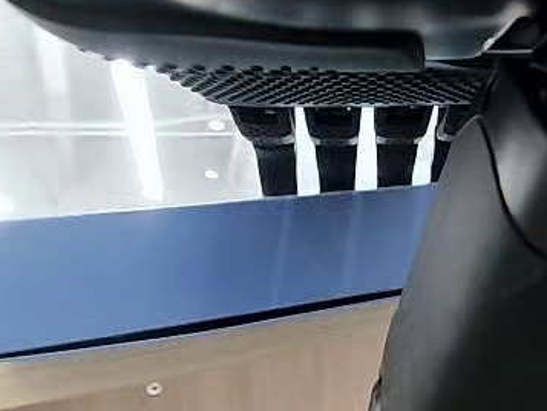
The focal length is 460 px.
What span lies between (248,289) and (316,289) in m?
0.017

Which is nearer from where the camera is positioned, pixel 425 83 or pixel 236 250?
pixel 425 83

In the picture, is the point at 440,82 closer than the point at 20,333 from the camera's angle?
Yes

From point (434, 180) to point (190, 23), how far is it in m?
0.112

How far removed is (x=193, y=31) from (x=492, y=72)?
1.62 inches

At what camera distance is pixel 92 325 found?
0.123 meters

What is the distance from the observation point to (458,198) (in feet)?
0.197

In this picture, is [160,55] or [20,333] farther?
[20,333]

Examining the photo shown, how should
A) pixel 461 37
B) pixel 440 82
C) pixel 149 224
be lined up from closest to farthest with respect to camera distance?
1. pixel 461 37
2. pixel 440 82
3. pixel 149 224

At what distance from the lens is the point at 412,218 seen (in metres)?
0.129

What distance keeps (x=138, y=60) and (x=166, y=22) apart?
0.037 ft

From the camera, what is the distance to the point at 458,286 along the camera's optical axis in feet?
0.199

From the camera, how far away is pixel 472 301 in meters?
0.059

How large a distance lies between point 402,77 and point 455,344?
0.151ft

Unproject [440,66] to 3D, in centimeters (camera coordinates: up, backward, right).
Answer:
(2.3, -7.2, 2.7)

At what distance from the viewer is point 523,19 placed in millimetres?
48

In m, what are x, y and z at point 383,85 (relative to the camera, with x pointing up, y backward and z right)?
(0.022, -0.082, 0.020)

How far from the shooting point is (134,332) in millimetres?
121

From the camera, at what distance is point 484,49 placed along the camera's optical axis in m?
0.053

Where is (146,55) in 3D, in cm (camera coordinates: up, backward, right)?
(2.0, -6.5, -1.6)

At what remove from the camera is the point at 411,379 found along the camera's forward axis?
7.4cm

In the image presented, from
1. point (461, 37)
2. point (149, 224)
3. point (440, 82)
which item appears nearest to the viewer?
point (461, 37)

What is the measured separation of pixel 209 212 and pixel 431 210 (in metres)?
0.067
